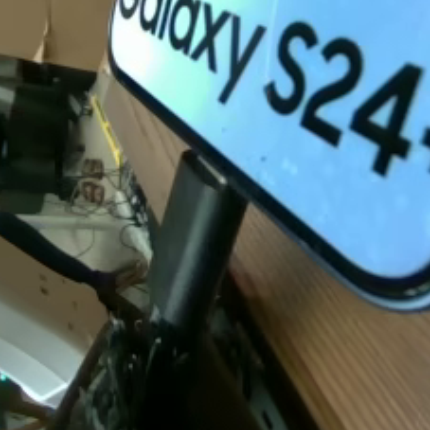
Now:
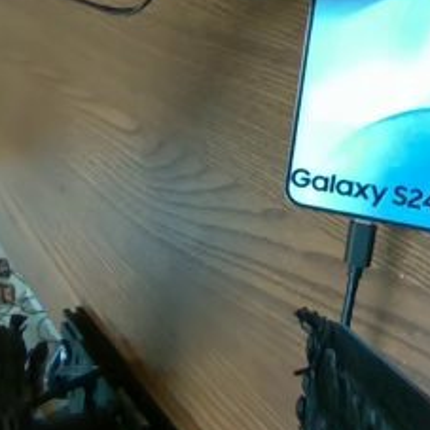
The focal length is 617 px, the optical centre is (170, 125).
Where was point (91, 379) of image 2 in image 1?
[209, 304]
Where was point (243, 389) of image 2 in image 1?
[379, 361]
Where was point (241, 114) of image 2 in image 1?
out of view
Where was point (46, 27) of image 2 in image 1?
out of view
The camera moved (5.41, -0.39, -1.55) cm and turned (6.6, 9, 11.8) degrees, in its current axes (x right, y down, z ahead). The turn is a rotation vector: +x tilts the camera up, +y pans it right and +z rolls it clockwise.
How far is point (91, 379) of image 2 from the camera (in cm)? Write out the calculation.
Match in image 1: (209, 304)
Lens distortion: small
Corrected for the turn = (209, 304) rotated by (-6.6, -9, -11.8) degrees = (157, 381)
Parallax in x = 157 - 91 = 66 px
Pixels from centre = 157 - 170 = -13 px
Depth = (focal length * move right - pixels from centre * move ahead) / parallax = (617 * 5.41 - (-13) * (-1.55)) / 66 = (3337.97 - 20.15) / 66 = 3317.82 / 66 = 50.3 cm
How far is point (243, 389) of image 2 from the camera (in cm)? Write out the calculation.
Match in image 1: (379, 361)
Lens distortion: small
Corrected for the turn = (379, 361) rotated by (-6.6, -9, -11.8) degrees = (334, 394)
Parallax in x = 334 - 243 = 91 px
Pixels from centre = 334 - 170 = 164 px
Depth = (focal length * move right - pixels from centre * move ahead) / parallax = (617 * 5.41 - 164 * (-1.55)) / 91 = (3337.97 - (-254.2)) / 91 = 3592.17 / 91 = 39.5 cm
